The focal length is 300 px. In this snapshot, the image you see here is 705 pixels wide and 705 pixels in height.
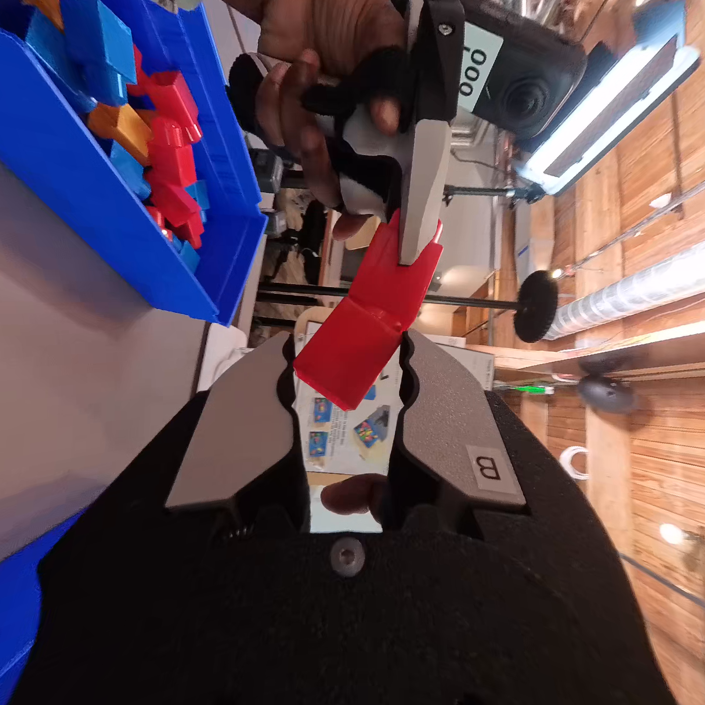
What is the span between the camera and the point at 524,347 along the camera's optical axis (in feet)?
13.37

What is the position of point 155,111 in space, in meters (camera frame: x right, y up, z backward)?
(-0.216, 0.264, -0.324)

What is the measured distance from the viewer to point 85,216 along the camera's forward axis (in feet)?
0.83

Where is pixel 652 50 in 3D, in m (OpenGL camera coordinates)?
(0.592, 0.597, -0.584)

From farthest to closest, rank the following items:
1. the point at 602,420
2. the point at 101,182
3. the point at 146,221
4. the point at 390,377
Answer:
the point at 602,420, the point at 390,377, the point at 146,221, the point at 101,182

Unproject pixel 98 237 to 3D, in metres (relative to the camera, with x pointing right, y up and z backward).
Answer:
(-0.238, 0.108, -0.278)

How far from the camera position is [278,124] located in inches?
6.25

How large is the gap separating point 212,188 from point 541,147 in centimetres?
79.3

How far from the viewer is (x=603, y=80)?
2.202ft

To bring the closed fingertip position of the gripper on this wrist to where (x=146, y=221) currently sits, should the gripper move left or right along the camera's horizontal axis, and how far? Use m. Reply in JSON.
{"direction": "left", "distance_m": 0.167}

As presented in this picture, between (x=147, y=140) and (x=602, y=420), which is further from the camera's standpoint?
(x=602, y=420)

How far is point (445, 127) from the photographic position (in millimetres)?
118

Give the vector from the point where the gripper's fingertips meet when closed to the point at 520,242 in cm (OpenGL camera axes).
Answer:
(196.7, 127.1, -330.8)

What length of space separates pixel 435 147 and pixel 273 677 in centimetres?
15.4

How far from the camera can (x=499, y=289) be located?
16.102 feet

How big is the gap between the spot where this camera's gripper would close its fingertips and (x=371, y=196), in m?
0.09

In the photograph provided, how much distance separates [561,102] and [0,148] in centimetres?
37.2

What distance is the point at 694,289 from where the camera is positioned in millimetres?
1625

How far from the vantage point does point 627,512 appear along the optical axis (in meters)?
2.60

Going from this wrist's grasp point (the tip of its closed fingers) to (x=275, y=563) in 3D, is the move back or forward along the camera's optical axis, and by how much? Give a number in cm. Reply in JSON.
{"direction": "back", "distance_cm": 9.5}

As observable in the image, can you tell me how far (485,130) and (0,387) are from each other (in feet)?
21.01

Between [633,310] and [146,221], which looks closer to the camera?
[146,221]

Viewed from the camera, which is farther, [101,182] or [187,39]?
[187,39]

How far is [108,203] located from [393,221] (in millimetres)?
242

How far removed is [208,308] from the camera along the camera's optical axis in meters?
0.36

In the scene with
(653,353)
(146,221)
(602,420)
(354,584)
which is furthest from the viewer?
(602,420)

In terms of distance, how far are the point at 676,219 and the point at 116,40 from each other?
3.75 metres
